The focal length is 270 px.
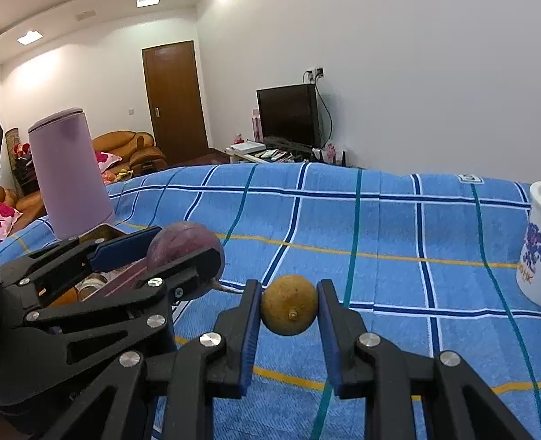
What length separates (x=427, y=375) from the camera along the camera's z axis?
6.0 cm

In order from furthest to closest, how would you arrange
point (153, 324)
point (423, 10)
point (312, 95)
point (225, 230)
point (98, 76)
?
point (98, 76)
point (312, 95)
point (423, 10)
point (225, 230)
point (153, 324)

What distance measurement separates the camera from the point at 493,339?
0.138 m

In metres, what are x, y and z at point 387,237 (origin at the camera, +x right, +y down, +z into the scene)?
(0.133, 0.020, 0.288)

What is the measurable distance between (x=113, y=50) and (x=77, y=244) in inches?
185.87

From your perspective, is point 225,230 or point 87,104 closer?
point 225,230

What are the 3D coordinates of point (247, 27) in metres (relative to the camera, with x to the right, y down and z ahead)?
(-0.263, -1.963, 2.246)

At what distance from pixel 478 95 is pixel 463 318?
44.68 inches

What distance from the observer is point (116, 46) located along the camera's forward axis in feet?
10.350

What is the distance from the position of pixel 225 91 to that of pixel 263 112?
1.404 m

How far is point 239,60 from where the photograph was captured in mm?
2629

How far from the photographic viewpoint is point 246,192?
14.98 inches

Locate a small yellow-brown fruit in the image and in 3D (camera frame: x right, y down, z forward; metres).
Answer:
[288, 305], at (0.007, 0.034, 0.105)

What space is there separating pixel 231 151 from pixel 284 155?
680mm

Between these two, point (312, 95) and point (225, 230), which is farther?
point (312, 95)

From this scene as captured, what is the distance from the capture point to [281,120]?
201.5 cm

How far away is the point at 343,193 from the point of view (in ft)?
1.072

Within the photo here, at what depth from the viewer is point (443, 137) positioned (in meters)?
1.046
